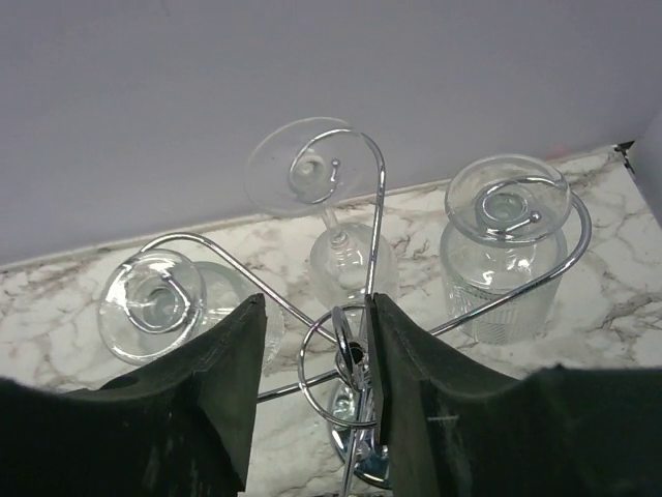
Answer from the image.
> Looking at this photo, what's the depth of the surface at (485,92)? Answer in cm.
47 centimeters
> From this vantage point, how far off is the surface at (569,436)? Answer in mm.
31 millimeters
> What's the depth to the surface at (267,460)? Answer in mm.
471 millimeters
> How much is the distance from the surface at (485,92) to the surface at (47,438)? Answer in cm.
52 centimeters
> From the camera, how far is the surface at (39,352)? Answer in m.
0.58 meters
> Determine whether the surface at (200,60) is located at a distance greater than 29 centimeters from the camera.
yes
